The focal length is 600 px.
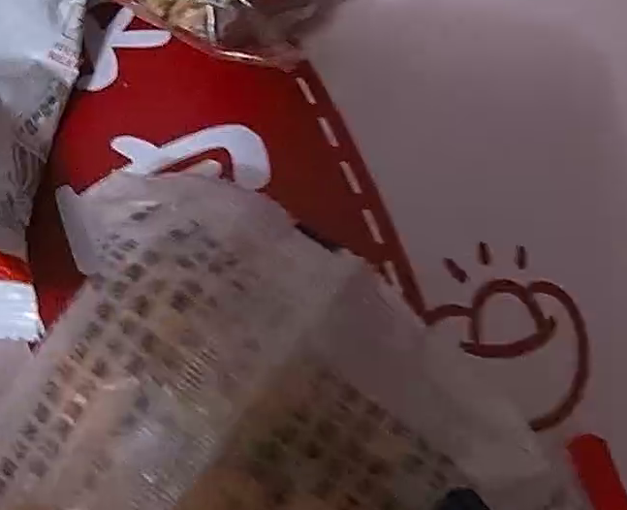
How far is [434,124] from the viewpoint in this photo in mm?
149

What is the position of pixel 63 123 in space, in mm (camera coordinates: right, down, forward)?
(-66, -37, 147)

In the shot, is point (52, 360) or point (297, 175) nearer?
point (52, 360)

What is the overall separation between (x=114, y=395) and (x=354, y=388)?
3.9 cm

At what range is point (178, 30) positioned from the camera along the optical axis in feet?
0.42

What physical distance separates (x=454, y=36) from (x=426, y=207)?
5.3 centimetres

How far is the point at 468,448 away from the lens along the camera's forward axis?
5.01 inches

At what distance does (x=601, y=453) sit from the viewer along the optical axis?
0.13m

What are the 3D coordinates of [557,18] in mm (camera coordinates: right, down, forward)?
(77, -71, 160)

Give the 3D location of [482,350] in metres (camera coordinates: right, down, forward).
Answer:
(0.040, 0.021, 0.134)

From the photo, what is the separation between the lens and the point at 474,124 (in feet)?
0.49

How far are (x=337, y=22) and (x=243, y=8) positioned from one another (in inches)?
1.50

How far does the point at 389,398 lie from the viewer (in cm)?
9.7

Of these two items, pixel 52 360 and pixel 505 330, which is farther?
pixel 505 330

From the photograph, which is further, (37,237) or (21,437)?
(37,237)

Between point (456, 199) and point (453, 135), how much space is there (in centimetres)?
1.7

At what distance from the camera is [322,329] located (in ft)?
0.33

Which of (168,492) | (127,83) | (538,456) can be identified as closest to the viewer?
(168,492)

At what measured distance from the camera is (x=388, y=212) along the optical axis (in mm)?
142

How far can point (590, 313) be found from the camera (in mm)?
137

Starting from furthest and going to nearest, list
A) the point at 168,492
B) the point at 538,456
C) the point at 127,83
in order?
the point at 127,83
the point at 538,456
the point at 168,492

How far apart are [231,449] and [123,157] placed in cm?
8.8

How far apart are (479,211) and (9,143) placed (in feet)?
0.37
